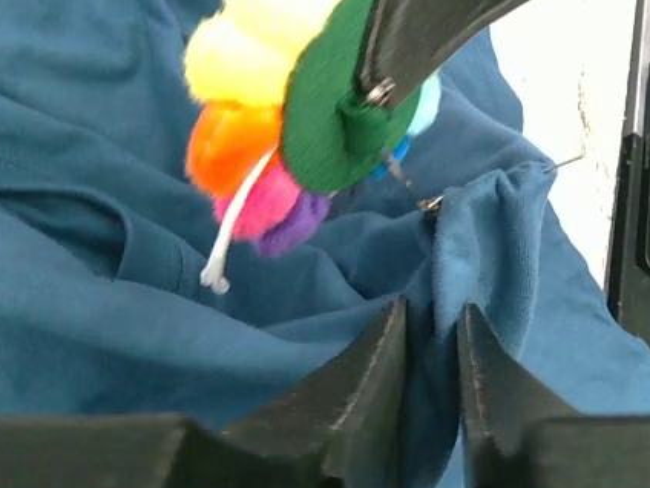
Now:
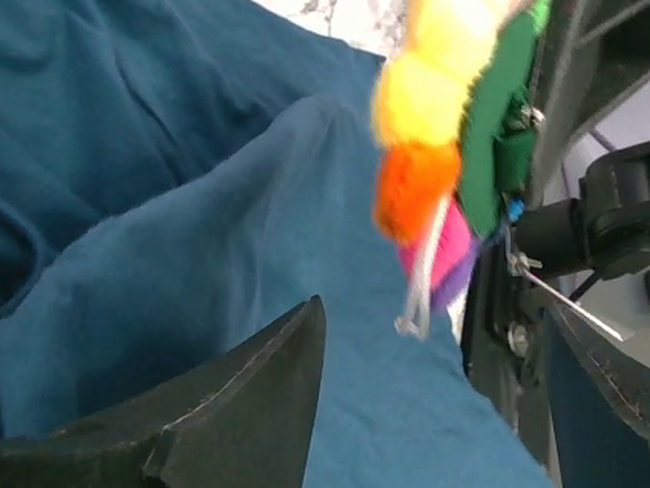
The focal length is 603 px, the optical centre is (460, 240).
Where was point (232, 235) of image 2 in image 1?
hidden
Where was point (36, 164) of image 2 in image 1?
[129, 168]
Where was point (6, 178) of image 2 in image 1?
[105, 185]
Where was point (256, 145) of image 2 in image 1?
hidden
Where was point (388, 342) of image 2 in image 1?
hidden
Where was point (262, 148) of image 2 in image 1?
hidden
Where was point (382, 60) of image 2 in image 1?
out of view
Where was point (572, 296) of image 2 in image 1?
out of view
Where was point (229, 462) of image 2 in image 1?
on the gripper
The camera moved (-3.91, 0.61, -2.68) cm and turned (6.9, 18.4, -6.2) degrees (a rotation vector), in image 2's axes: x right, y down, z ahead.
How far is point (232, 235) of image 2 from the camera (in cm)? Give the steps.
Same point in image 1: hidden, so can't triangulate
Estimated depth ~ 15.6 cm
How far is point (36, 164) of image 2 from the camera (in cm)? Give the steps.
Same point in image 1: (129, 168)
Lens distortion: too large to triangulate
Estimated depth ~ 19.5 cm
